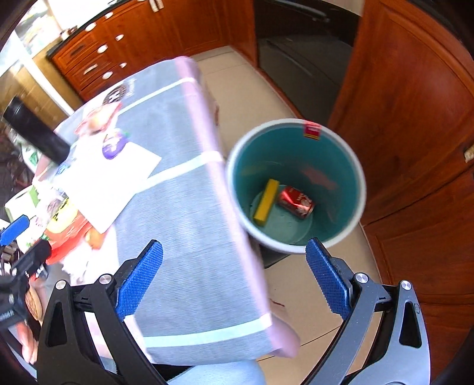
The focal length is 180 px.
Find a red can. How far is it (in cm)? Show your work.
Location: (296, 202)
Edge pixels: (290, 211), (302, 192)
Apparent size = √((302 - 290)² + (211 - 192)²) = 22 px
Actual size ≈ 5.9 cm
Distance from the camera = focal length × actual size / apparent size = 180 × 5.9 / 22 = 48.3 cm
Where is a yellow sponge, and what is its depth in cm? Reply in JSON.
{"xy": [270, 191], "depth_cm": 45.1}
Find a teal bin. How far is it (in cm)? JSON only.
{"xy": [323, 169], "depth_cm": 36.8}
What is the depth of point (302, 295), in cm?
56.2
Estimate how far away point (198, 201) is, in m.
0.21
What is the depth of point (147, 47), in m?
0.88
